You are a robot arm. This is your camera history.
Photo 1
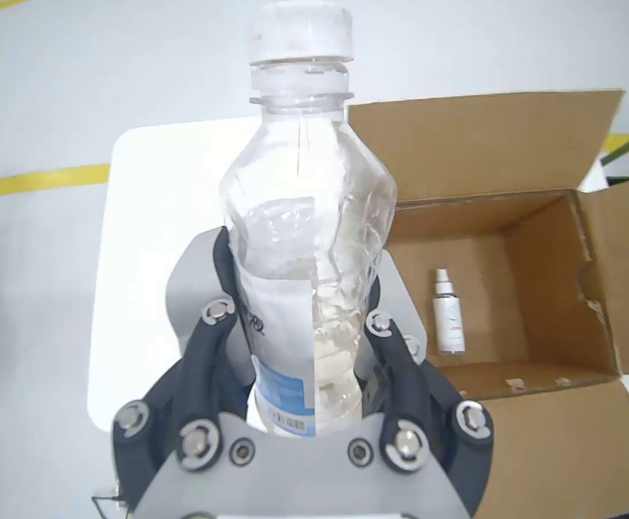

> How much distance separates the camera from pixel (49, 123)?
126.8 cm
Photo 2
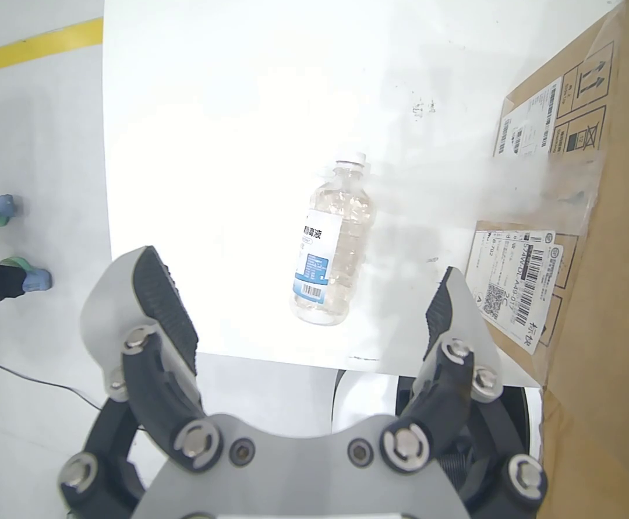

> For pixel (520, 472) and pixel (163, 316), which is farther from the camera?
Pixel (163, 316)
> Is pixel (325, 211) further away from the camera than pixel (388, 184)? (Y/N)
N
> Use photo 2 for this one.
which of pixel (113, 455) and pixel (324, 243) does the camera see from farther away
Pixel (324, 243)
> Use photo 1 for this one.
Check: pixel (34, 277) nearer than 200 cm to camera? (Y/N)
Y
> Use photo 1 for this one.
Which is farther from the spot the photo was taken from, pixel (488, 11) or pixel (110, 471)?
Pixel (488, 11)
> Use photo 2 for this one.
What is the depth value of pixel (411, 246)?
32.5 cm
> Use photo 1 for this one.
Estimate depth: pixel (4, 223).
116.1 cm
